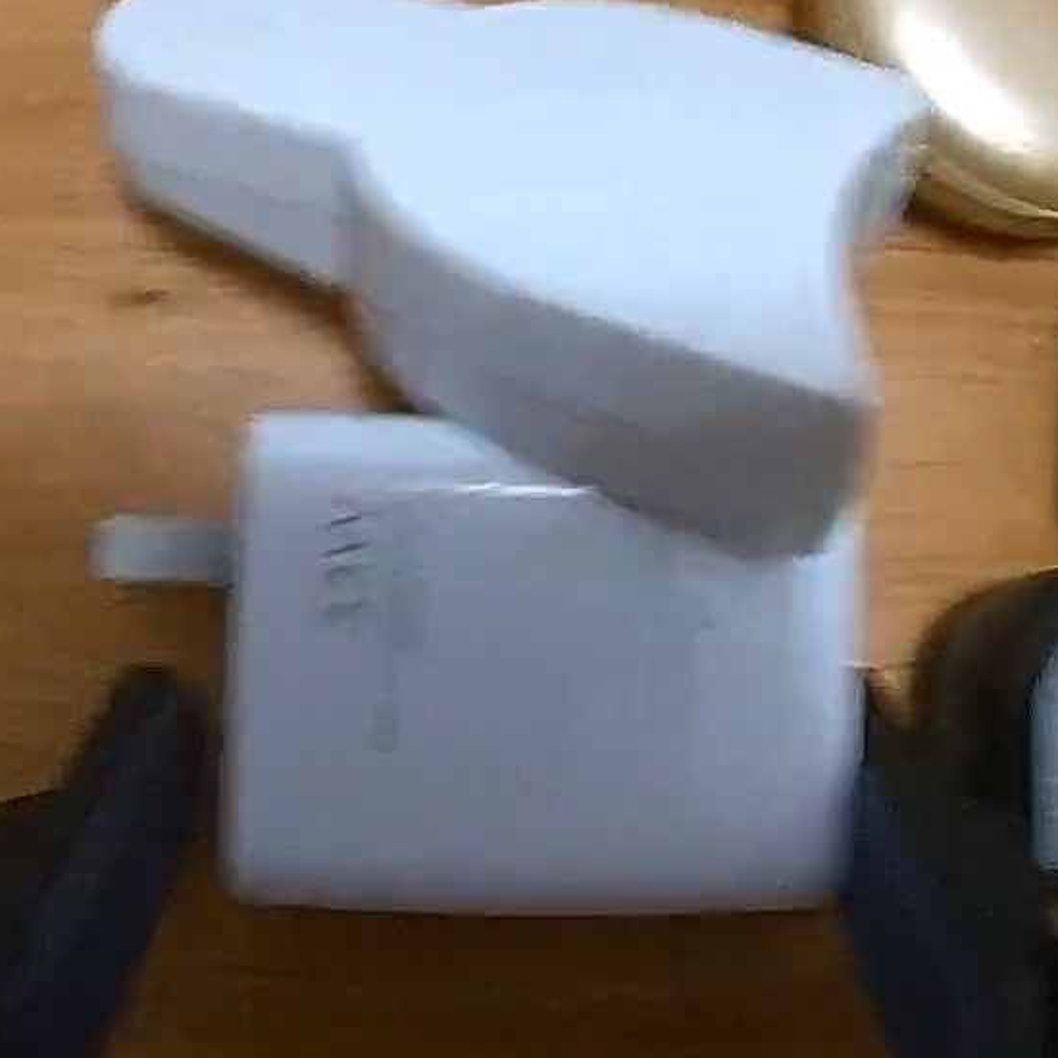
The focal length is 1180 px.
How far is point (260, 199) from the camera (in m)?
0.110
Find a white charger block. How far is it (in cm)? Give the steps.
Pixel: (535, 670)
Edges: (226, 656), (856, 682)
Apparent size = sqrt((856 - 226)^2 + (682 - 656)^2) = 631 px
Physical size ≈ 5.5 cm
Depth = focal length * physical size / apparent size = 1180 * 5.5 / 631 = 10.3 cm
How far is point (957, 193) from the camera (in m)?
0.128
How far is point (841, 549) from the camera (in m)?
0.101
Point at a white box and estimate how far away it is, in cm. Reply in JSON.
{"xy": [541, 239], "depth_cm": 9.2}
